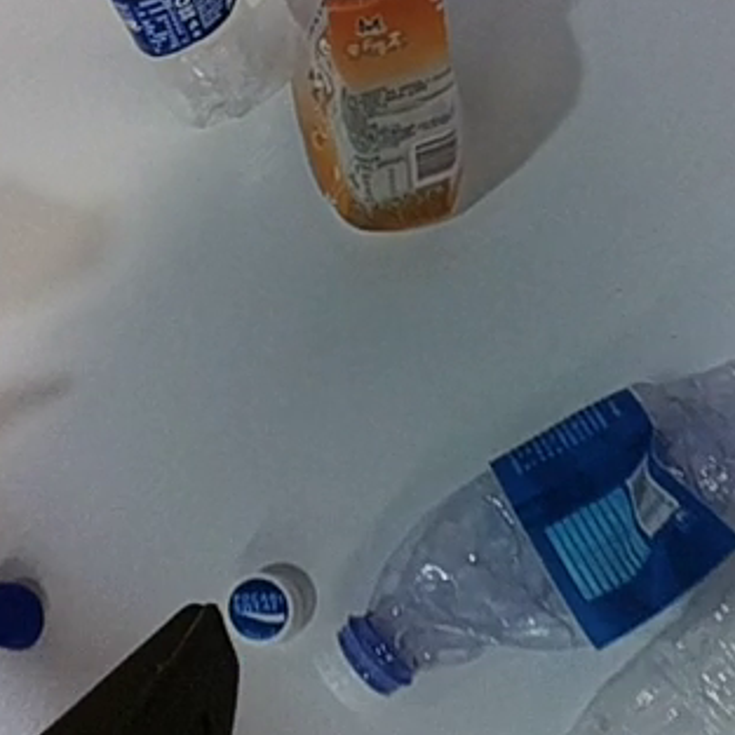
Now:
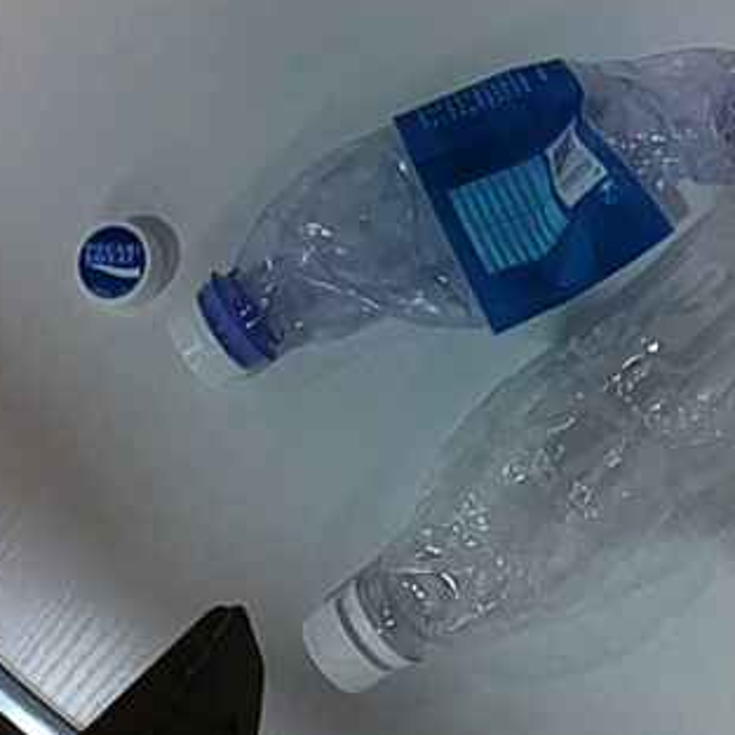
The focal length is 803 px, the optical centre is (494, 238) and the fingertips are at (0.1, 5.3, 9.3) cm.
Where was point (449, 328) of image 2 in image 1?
[557, 649]
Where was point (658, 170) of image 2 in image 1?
[724, 492]
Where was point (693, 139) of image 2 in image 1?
out of view
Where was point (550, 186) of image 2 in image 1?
[632, 517]
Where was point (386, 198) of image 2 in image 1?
[491, 538]
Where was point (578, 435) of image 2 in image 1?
[674, 729]
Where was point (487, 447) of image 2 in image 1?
out of view
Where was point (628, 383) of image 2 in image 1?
[714, 684]
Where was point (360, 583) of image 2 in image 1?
out of view
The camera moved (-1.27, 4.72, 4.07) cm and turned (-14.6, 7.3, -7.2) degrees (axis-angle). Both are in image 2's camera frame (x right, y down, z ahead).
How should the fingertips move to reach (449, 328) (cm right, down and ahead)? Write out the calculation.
Same point in image 1: (557, 649)
Lens distortion: too large to triangulate
Estimated depth ≈ 26.7 cm
Right of the camera = (x - centre x) · depth / focal length = (449 - 494) · 26.7 / 803 = -1.5 cm
Down from the camera = (y - centre y) · depth / focal length = (328 - 238) · 26.7 / 803 = 3.0 cm
Offset = (right, down, depth) - fingertips = (-1.5, 3.0, 26.7) - (0.1, 5.3, 9.3) = (-1.6, -2.3, 17.4) cm
Between the fingers? no
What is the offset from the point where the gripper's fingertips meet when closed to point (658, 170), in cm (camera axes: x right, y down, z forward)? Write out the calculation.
Same point in image 1: (724, 492)
Lens distortion: too large to triangulate
Estimated depth ≈ 24.9 cm
Right of the camera = (x - centre x) · depth / focal length = (658 - 494) · 24.9 / 803 = 5.1 cm
Down from the camera = (y - centre y) · depth / focal length = (170 - 238) · 24.9 / 803 = -2.1 cm
Offset = (right, down, depth) - fingertips = (5.1, -2.1, 24.9) - (0.1, 5.3, 9.3) = (5.0, -7.4, 15.6) cm
Between the fingers? no
